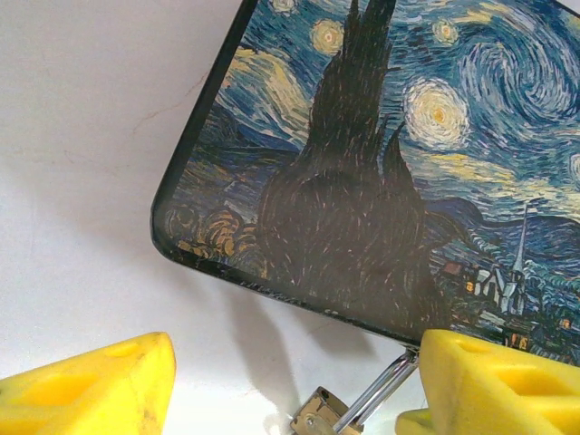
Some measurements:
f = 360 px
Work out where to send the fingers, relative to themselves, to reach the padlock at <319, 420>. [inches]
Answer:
Go 0.5 in right, 4.1 in down and 2.1 in forward.
